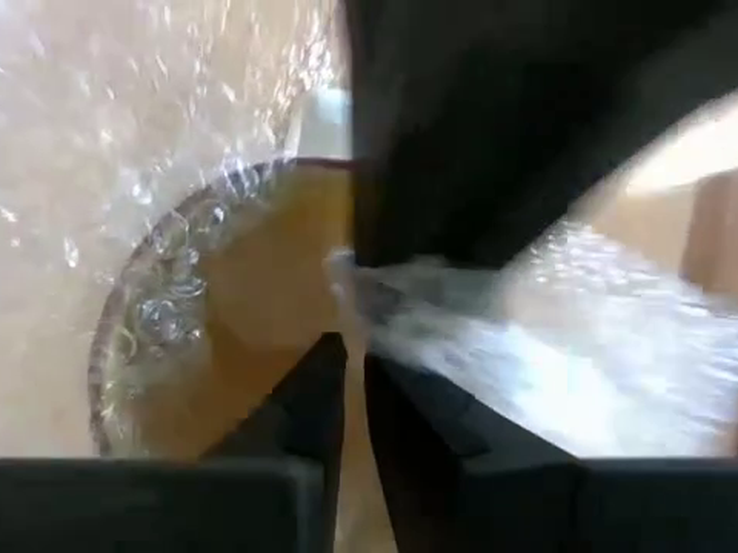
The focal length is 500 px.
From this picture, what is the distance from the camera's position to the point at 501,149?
0.059 m

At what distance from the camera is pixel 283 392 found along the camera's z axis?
0.246ft

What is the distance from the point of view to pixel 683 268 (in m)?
0.254

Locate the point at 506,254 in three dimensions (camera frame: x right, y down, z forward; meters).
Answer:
(0.019, -0.003, 0.071)

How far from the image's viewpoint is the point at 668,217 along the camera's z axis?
252mm

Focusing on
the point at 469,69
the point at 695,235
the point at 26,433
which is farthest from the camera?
the point at 695,235

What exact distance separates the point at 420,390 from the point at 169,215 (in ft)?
0.390

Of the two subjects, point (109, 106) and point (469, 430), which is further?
point (109, 106)

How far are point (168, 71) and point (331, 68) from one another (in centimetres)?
6.0

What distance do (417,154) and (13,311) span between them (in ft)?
0.475

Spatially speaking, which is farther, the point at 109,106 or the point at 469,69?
the point at 109,106

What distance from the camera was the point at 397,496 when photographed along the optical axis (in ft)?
0.267

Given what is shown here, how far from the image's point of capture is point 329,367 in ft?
0.281

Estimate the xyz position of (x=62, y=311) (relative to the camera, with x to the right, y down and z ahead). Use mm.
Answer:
(-99, 11, 151)

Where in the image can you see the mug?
[246,309]

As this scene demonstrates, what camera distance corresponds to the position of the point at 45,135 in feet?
0.498

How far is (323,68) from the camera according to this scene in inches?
7.39

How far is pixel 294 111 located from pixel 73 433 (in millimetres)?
135
